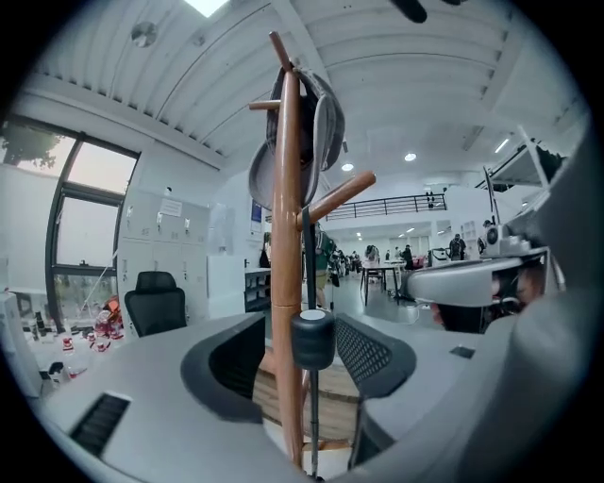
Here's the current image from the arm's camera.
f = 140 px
Out of the spot at pixel (223, 292) and the spot at pixel (404, 279), closest to the camera is the spot at pixel (404, 279).
Looking at the spot at pixel (230, 238) and the spot at pixel (362, 150), what sits nearer the lens is the spot at pixel (230, 238).
The picture puts the spot at pixel (185, 166) at a depth of 5.1 feet.
Of the spot at pixel (321, 258) and the spot at pixel (173, 266), the one with the larger depth is the spot at pixel (321, 258).
The distance from the spot at pixel (223, 292) to the spot at pixel (185, 166) is 6.0 feet.
